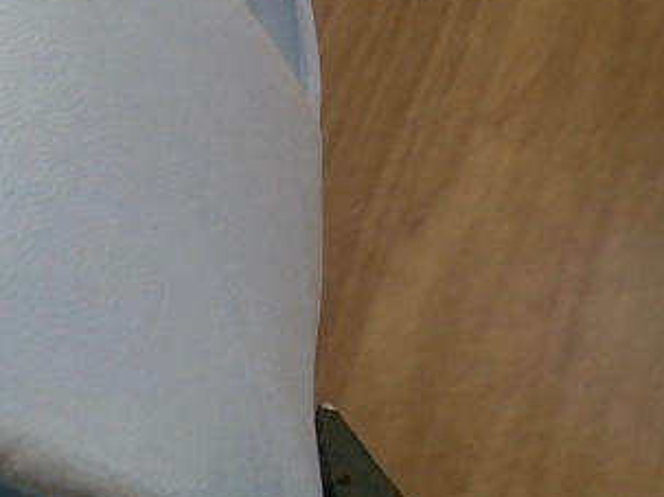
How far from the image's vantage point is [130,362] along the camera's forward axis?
62 millimetres

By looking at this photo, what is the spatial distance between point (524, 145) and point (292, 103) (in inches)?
7.39

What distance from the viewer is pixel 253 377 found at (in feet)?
0.243

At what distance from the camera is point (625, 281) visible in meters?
0.280

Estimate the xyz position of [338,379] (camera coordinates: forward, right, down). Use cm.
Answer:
(23.6, 0.1, 3.5)

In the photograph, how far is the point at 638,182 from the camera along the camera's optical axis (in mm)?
291

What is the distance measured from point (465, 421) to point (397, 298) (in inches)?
1.52

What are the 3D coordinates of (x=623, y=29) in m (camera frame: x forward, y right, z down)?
(0.305, 0.096, -0.073)

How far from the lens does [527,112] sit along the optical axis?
28.2 cm

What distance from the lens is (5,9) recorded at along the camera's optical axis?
0.223ft

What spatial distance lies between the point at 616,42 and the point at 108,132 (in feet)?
0.871

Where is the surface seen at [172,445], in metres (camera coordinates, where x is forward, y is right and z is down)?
(0.062, -0.012, 0.014)

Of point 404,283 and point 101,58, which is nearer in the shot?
point 101,58

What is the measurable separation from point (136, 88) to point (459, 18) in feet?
0.723

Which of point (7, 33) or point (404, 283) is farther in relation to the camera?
point (404, 283)

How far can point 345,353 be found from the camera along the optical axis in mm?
239

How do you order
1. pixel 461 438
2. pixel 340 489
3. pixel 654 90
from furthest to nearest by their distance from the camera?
pixel 654 90 → pixel 461 438 → pixel 340 489

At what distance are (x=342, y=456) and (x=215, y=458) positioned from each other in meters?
0.022

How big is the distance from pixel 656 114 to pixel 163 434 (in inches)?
10.74

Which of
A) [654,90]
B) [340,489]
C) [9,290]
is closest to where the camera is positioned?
[9,290]

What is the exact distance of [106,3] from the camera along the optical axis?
0.248 feet

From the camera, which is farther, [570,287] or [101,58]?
[570,287]

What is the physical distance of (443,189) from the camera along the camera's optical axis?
0.263 metres
